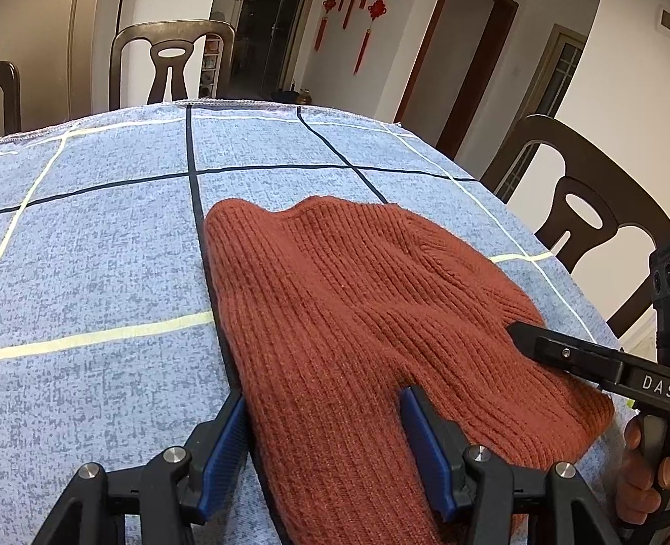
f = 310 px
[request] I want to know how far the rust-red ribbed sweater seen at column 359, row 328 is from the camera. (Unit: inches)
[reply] The rust-red ribbed sweater seen at column 359, row 328 sits about 5.1 in away.
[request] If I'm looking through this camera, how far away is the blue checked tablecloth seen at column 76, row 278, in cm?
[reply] It's roughly 13.6 cm from the lens.
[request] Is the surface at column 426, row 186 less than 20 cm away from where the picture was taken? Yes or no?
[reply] No
